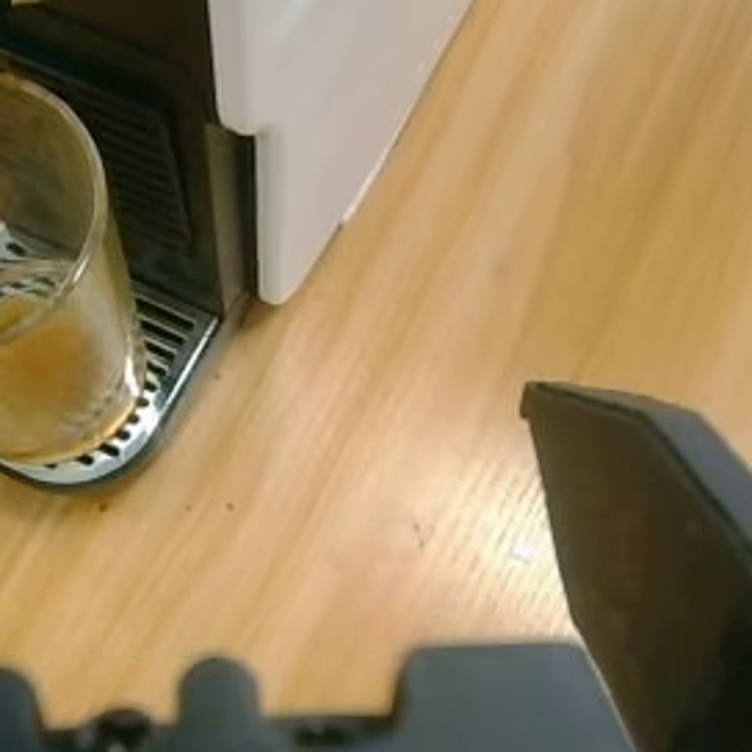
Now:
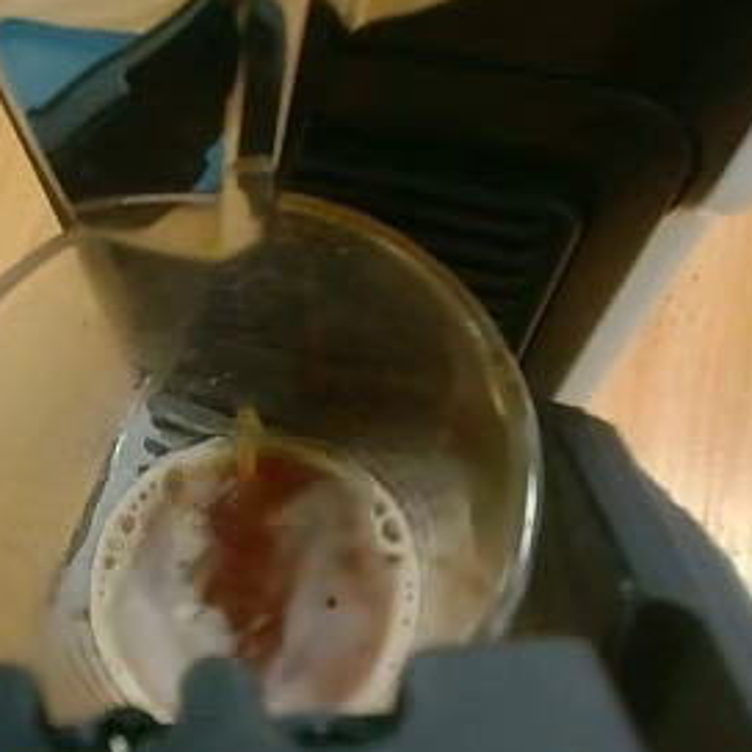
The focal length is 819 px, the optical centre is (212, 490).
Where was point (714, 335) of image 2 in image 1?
[415, 252]
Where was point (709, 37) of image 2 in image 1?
[174, 33]
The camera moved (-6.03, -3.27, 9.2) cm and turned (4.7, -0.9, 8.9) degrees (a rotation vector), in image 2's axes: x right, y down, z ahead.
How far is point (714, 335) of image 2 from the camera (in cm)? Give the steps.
In image 1: (415, 252)
Lens distortion: small
Without the rotation = (415, 252) rotated by (-4.7, 0.9, -8.9) degrees = (391, 294)
Disparity in x = 391 - 714 = -323 px
Pixels from centre = 391 - 212 = 179 px
Depth = (focal length × move right - pixels from centre × move ahead) / disparity = (819 × (-6.03) - 179 × 9.2) / (-323) = (-4938.57 - 1646.8) / (-323) = -6585.37 / (-323) = 20.4 cm
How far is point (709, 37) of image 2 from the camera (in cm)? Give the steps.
In image 1: (174, 33)
Lens distortion: small
Without the rotation = (174, 33) rotated by (-4.7, 0.9, -8.9) degrees = (126, 127)
Disparity in x = 126 - 709 = -583 px
Pixels from centre = 126 - 212 = -86 px
Depth = (focal length × move right - pixels from centre × move ahead) / disparity = (819 × (-6.03) - (-86) × 9.2) / (-583) = (-4938.57 - (-791.2)) / (-583) = -4147.37 / (-583) = 7.1 cm
